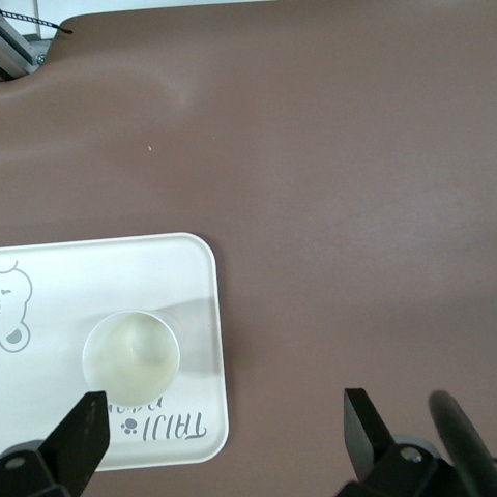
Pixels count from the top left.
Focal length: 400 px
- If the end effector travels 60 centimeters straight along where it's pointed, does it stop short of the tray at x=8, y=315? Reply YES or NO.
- NO
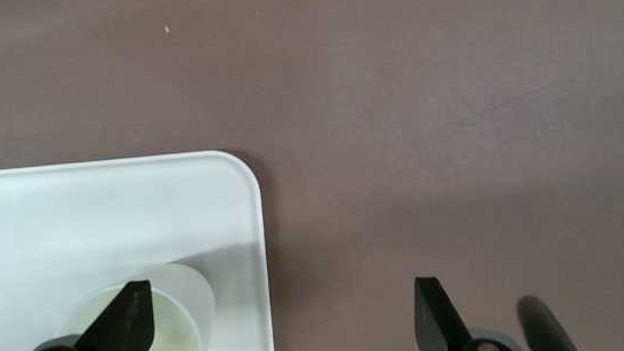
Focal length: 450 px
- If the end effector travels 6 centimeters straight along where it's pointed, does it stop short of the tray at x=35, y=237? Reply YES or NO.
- YES
